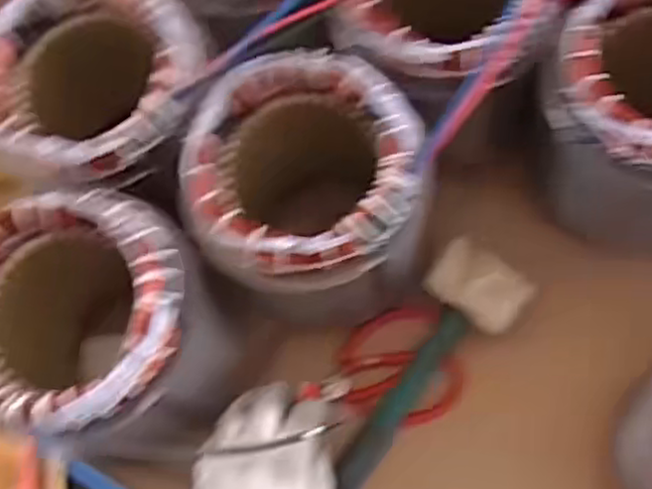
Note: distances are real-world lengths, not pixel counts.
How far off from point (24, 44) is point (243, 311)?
0.750 ft

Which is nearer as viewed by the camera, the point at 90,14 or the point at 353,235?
the point at 353,235

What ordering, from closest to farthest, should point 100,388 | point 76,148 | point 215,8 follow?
point 100,388 < point 76,148 < point 215,8

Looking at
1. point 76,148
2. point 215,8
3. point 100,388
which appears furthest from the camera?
point 215,8

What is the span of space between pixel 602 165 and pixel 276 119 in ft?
0.704

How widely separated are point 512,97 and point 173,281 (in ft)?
0.863

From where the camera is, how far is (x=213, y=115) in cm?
45.5

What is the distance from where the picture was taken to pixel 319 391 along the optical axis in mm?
527

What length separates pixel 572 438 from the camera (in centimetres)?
52.0

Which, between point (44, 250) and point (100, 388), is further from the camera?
point (44, 250)

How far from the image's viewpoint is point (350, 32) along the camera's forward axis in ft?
1.556

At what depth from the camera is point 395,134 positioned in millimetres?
430

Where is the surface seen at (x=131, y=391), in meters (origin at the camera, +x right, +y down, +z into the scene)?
(-0.108, 0.083, 0.418)

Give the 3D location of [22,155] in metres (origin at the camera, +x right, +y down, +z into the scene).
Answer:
(-0.184, -0.054, 0.470)

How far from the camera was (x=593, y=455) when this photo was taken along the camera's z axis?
1.686 feet

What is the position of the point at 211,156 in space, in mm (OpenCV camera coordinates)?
(-69, -54, 462)

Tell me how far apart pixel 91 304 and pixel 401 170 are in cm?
27.5

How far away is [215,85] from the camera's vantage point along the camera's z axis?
18.28 inches

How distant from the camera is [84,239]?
53.1cm

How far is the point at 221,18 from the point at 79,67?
401 mm

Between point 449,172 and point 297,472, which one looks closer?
point 297,472

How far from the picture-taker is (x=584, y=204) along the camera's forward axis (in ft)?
1.709

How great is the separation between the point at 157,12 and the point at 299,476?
308 mm
